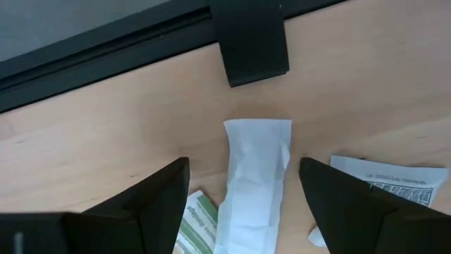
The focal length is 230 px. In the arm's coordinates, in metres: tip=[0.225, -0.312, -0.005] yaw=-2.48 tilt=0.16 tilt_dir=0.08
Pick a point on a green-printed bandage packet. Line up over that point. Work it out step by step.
Green-printed bandage packet: pixel (196, 236)
Spot straight below the gripper: (248, 167)
Gap right in the image: about -0.029 m
Gap up in the image: about -0.044 m
Image right, in the arm's axes = (cos(yaw), sin(yaw)) = (cos(-2.48), sin(-2.48)) = (-0.789, -0.614)
Image up, in the arm's axes = (-sin(yaw), cos(yaw)) = (0.614, -0.789)
Move = gap right * image right + gap up * image up = -0.029 * (-0.789, -0.614) + (-0.044) * (0.614, -0.789) = (-0.004, 0.053) m
Goal = tip + move = (0.225, -0.312) + (-0.004, 0.053) = (0.221, -0.259) m
Distance to move = sqrt((-0.004)^2 + 0.053^2) = 0.053 m
Already lined up (within 0.02 m)? 0.053 >= 0.02, so no
